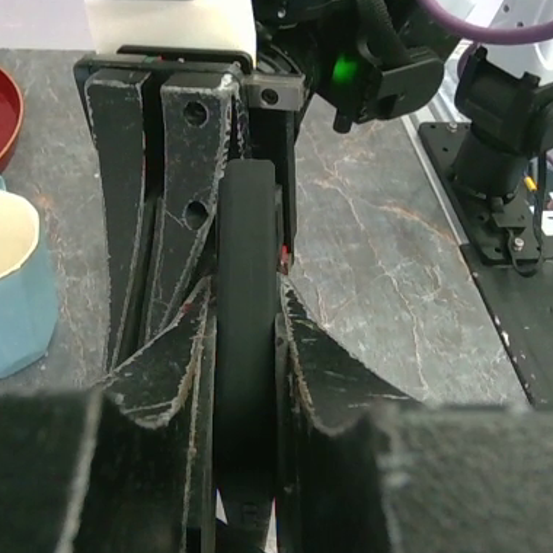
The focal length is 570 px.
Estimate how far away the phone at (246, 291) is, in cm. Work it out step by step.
True size ~ 7.7 cm
Opposite edges: (244, 527), (248, 160)
Size in the image = sqrt((248 - 244)**2 + (527 - 160)**2) = 367 px
Distance = focal length * true size / size in the image = 570 * 7.7 / 367 = 12.0 cm
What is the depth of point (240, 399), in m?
0.103
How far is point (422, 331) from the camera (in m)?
0.443
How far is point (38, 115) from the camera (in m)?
0.594
